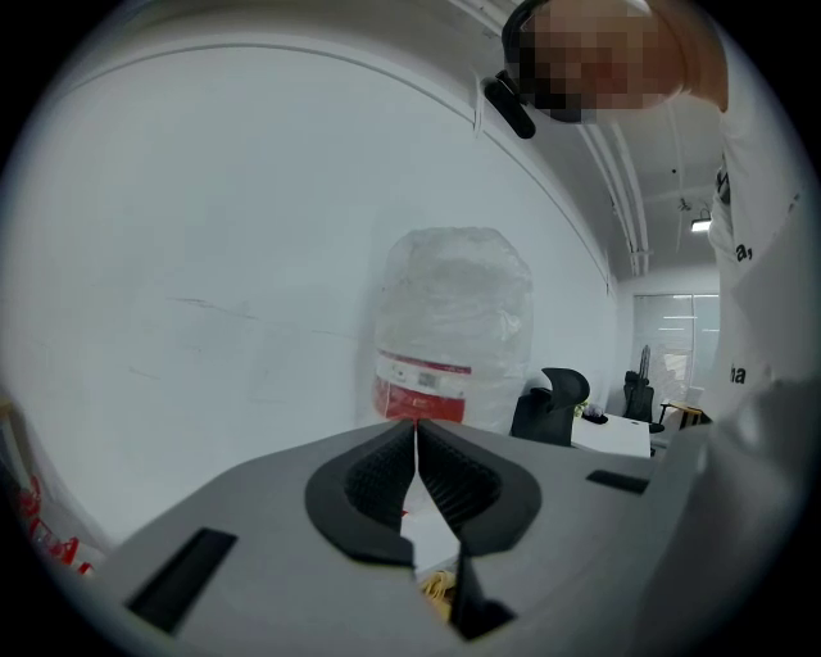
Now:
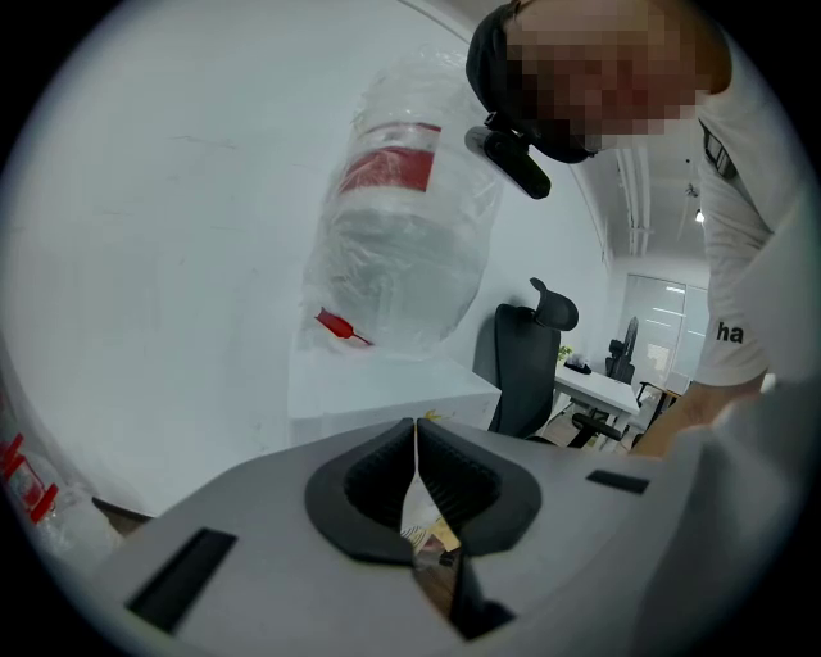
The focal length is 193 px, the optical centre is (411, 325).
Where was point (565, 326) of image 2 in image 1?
[577, 400]
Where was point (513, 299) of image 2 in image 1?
[528, 383]
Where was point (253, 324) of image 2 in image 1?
hidden
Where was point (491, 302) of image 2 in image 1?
[512, 398]
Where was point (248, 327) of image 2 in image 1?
hidden
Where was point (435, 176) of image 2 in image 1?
[468, 417]
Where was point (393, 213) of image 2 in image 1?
hidden
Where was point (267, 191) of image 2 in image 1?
[299, 364]
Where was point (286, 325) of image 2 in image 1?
hidden
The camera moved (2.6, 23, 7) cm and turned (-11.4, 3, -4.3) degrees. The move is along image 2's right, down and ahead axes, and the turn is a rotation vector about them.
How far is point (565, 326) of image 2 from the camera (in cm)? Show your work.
Match in image 1: (577, 400)
Lens distortion: too large to triangulate
Depth by eye ≈ 66.5 cm
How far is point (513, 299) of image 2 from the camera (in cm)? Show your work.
Match in image 1: (528, 383)
Lens distortion: too large to triangulate
Depth by eye ≈ 70.8 cm
